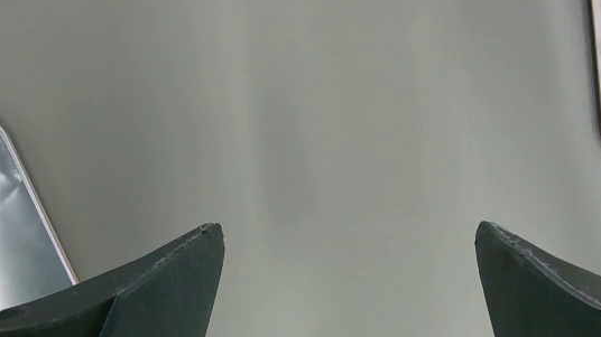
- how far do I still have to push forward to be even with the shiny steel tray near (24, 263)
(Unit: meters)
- 0.050 m
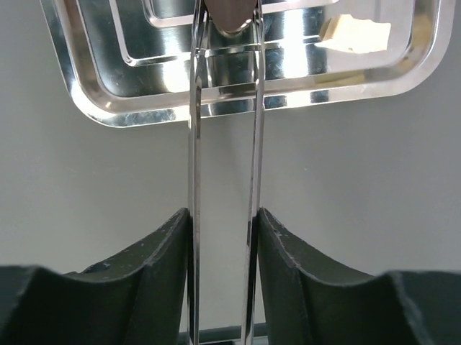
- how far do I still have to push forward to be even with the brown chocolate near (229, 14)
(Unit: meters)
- 0.102 m
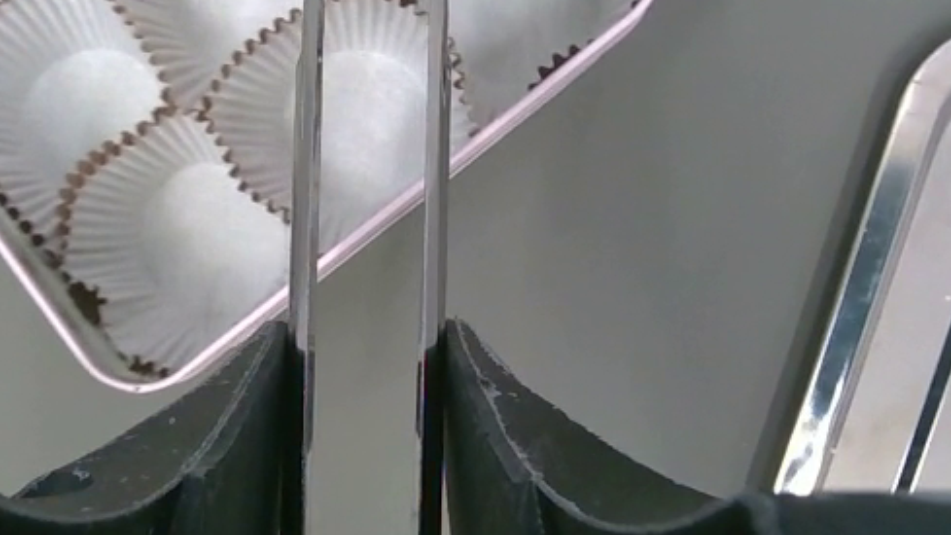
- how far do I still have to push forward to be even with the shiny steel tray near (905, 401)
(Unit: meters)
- 0.030 m
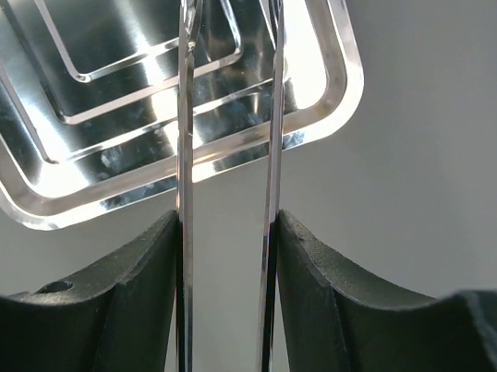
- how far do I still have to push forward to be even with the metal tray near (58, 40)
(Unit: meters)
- 0.127 m
